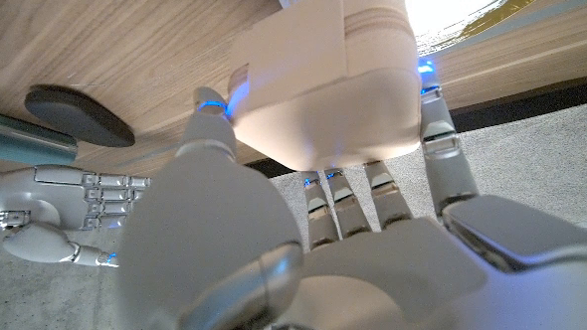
### What's the distance to the point at (526, 141) from the camera position?
37.8 centimeters

### Let me know whether the point at (167, 146) is farther from the camera than 90 centimeters. Reply YES or NO.
NO

### Work out how far the point at (96, 63) is from the camera's viewpoint.
26.5 centimeters

### Distance between the point at (58, 17) and the point at (535, 154) please
65.9 centimeters

### From where this photo was taken, how far away is the point at (58, 17)?
21.0 centimeters

### Depth estimate for the point at (412, 196), please.
44.8 centimeters

### Tell me the distance from the viewpoint to the point at (79, 71).
27.5 centimeters

### What's the as-the-crow-flies distance from the point at (167, 146) to the point at (79, 71)?
26.5 centimeters

